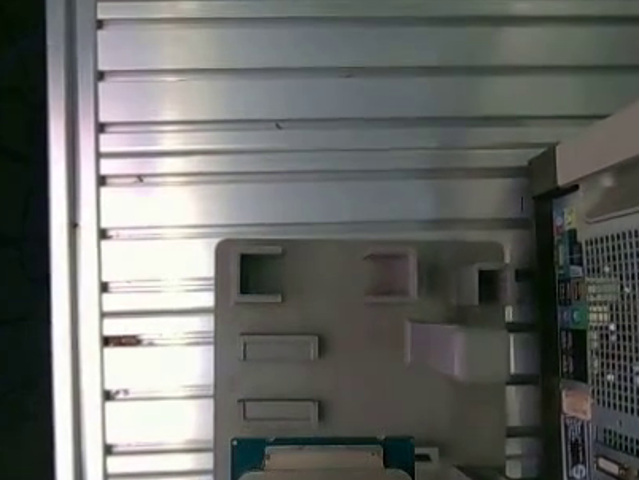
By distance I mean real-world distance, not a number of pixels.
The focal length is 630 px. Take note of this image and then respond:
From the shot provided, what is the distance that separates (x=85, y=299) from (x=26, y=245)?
0.89 metres

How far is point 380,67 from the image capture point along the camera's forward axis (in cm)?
49.5

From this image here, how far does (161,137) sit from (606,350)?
0.34 metres

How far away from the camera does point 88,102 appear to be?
468 millimetres

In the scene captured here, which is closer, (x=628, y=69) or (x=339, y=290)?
(x=339, y=290)

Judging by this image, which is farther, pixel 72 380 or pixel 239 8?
pixel 239 8

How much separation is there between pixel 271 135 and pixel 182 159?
6.9 cm

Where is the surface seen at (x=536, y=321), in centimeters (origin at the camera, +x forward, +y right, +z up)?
(48.3, 16.4, -6.2)

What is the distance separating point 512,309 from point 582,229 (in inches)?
3.28

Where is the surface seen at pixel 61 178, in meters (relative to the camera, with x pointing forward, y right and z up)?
(0.460, -0.191, 0.045)

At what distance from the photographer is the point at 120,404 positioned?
1.474 feet

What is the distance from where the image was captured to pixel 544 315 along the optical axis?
1.553 feet

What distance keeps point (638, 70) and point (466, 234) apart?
0.19 m

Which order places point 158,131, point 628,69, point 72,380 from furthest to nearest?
point 628,69 → point 158,131 → point 72,380

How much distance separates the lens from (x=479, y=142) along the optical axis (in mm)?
497

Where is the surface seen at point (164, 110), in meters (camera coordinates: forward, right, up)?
(0.475, -0.117, 0.097)

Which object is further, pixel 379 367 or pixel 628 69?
pixel 628 69

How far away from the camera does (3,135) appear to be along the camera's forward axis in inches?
49.38

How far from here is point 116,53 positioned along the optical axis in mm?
476

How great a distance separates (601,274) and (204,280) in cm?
27.3

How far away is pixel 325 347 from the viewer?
1.514 feet

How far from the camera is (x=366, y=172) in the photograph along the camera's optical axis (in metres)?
0.49

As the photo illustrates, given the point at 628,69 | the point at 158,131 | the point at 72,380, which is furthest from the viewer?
the point at 628,69
